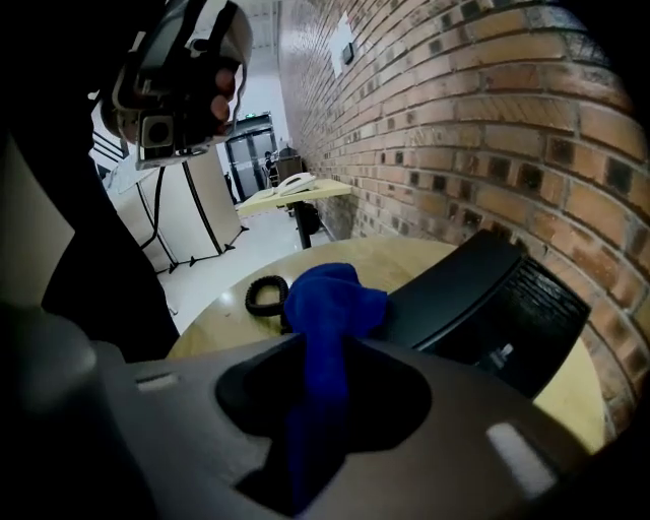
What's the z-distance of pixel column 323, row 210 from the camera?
~6 feet
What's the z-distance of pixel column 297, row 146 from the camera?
~9 feet
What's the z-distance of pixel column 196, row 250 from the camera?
~6 feet
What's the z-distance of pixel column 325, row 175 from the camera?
~5 feet
